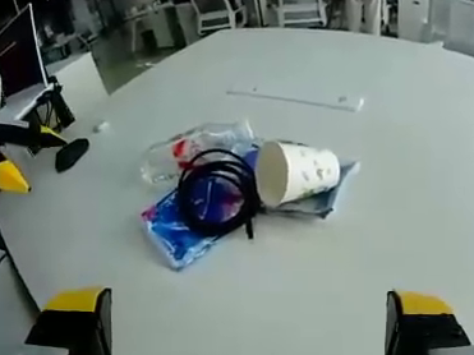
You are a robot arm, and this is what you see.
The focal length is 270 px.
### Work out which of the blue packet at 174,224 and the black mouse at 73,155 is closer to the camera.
The blue packet

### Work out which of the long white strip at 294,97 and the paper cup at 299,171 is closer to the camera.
The paper cup

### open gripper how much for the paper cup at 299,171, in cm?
Around 6.4 centimetres

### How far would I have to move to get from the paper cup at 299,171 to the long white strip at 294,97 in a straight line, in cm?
Around 31.0 centimetres

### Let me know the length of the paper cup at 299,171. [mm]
Around 95 millimetres

